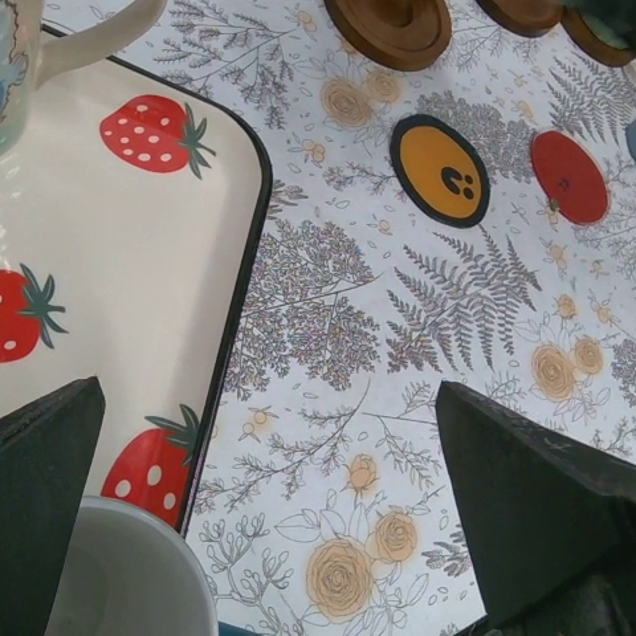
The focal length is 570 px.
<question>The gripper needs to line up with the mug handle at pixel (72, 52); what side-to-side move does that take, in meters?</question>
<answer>Seen from the wrist camera, the mug handle at pixel (72, 52) is offset from the fingertips by 0.091 meters to the left.</answer>
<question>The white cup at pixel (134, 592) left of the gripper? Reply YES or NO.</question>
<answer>YES</answer>
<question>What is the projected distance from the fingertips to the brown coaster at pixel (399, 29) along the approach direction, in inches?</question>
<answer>Moving straight along its axis, the tool tip reaches the level of the brown coaster at pixel (399, 29) after 14.4 inches.</answer>
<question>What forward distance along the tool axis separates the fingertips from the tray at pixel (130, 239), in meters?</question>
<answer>Along the tool axis, the tray at pixel (130, 239) sits beyond the tool tip by 0.147 meters.</answer>
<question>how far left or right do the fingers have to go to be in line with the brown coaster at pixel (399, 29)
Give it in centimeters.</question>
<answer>Taken left-right from the claw, the brown coaster at pixel (399, 29) is located 9.5 centimeters to the right.</answer>
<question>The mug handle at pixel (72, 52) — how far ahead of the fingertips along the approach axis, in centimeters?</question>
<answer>Moving straight along its axis, the tool tip reaches the level of the mug handle at pixel (72, 52) after 18.0 centimeters.</answer>
